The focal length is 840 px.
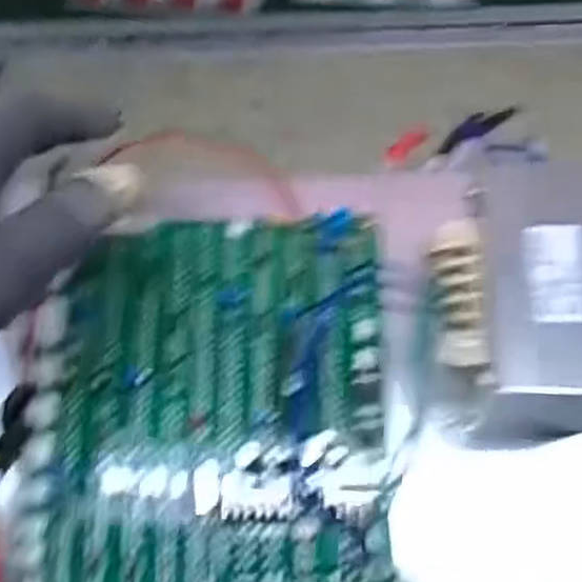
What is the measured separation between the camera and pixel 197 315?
0.402 metres

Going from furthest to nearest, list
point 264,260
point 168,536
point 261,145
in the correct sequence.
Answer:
point 261,145 → point 264,260 → point 168,536

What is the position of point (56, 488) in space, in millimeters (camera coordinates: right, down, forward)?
(-104, 88, 374)

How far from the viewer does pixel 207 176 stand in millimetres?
432

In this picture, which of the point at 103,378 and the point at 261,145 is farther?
the point at 261,145

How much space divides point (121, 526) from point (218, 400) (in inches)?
2.71

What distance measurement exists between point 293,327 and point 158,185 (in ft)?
0.331

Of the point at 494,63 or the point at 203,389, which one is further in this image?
the point at 494,63

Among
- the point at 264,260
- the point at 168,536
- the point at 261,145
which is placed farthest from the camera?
the point at 261,145

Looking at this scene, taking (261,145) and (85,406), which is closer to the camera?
(85,406)

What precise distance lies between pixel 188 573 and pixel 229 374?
8.8 cm

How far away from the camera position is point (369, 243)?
40.9 cm

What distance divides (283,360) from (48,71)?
47.3 centimetres

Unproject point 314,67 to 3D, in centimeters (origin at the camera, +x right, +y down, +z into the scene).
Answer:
(2.1, -20.1, 75.5)

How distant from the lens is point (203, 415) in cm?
38.5

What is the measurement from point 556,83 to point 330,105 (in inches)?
8.03

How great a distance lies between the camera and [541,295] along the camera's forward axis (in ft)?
1.079

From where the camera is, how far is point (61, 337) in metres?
0.395

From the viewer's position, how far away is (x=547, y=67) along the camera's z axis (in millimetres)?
760

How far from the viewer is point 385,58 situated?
75.4 cm

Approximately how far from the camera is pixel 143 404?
387 millimetres

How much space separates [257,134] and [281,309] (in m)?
0.380

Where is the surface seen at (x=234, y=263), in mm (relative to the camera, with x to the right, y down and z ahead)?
(-28, -13, 410)
